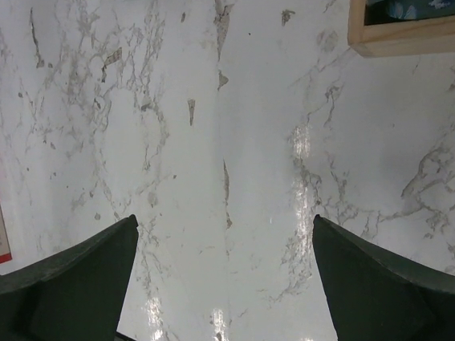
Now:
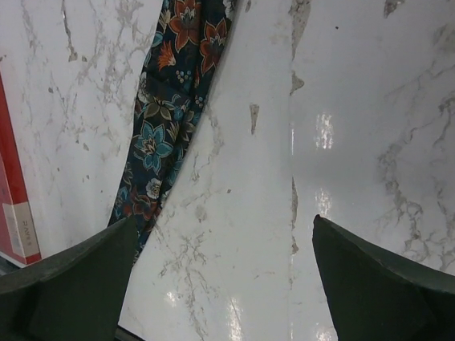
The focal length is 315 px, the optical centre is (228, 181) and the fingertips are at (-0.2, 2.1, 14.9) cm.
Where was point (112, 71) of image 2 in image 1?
[75, 75]
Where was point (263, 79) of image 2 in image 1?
[197, 77]
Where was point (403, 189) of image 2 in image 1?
[306, 164]
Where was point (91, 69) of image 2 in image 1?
[57, 74]
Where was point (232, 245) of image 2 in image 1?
[179, 225]
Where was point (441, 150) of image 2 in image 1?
[330, 129]
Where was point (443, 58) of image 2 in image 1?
[324, 56]
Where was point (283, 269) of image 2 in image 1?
[221, 243]
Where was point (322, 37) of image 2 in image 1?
[239, 41]
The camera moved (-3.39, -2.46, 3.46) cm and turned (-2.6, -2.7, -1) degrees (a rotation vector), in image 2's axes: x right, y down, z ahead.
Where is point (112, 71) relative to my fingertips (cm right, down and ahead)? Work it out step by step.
In image 1: (75, 75)
Lens distortion: small, but the parallax is too slight for a reliable depth
Estimated depth ≈ 28.7 cm
Right of the camera ≈ -10.6 cm
Down from the camera ≈ -10.2 cm
From the fingertips = (right, down, depth) − fingertips = (-10.6, -10.2, 28.7) − (-0.2, 2.1, 14.9) = (-10.4, -12.3, 13.8) cm
Would closing now pinch that exact spot? no
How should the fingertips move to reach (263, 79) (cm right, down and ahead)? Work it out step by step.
In image 1: (197, 77)
Lens distortion: small
Corrected for the turn = (197, 77) rotated by (2.6, 2.7, 1) degrees = (214, 61)
Shift in x = 214 − 263 = -49 px
Pixels from centre = 214 − 228 = -14 px
Depth = (focal length × move right − pixels from centre × move ahead) ÷ shift = (315 × (-3.39) − (-14) × 3.46) ÷ (-49) = (-1067.85 − (-48.44)) ÷ (-49) = -1019.41 ÷ (-49) = 20.8 cm
Right of the camera = (x − centre x) × depth ÷ focal length = (263 − 228) × 20.8 ÷ 315 = 2.3 cm
Down from the camera = (y − centre y) × depth ÷ focal length = (79 − 181) × 20.8 ÷ 315 = -6.7 cm
From the fingertips = (right, down, depth) − fingertips = (2.3, -6.7, 20.8) − (-0.2, 2.1, 14.9) = (2.5, -8.8, 5.9) cm
Would closing now pinch that exact spot? no
